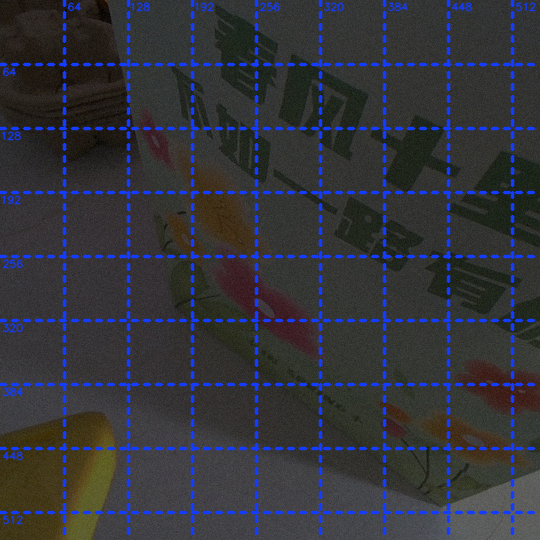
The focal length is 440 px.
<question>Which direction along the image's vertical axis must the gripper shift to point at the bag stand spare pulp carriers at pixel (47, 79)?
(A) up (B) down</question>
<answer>A</answer>
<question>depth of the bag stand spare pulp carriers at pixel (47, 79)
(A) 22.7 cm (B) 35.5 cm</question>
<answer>B</answer>
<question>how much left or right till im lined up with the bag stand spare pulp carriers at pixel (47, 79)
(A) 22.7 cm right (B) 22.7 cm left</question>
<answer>B</answer>
